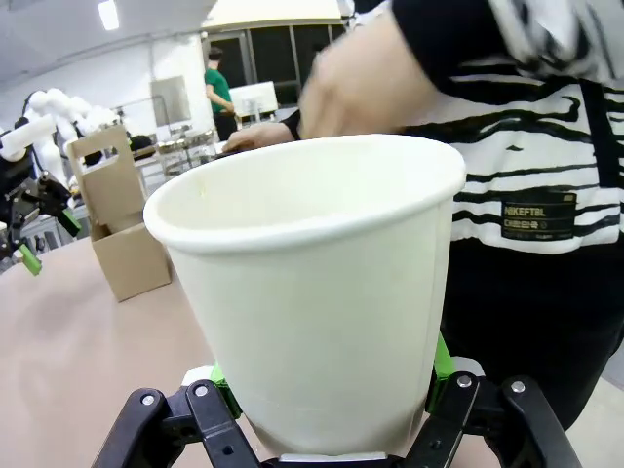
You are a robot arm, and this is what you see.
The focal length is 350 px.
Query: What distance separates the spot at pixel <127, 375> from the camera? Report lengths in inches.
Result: Roughly 11.6 in
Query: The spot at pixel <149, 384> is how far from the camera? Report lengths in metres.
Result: Roughly 0.286 m
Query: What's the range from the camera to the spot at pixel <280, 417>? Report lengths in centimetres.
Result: Roughly 9.0 cm
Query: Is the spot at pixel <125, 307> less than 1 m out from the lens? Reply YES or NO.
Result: YES
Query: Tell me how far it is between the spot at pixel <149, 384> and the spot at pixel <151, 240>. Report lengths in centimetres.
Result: Roughly 20.4 cm
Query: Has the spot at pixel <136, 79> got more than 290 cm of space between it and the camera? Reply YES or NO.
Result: YES
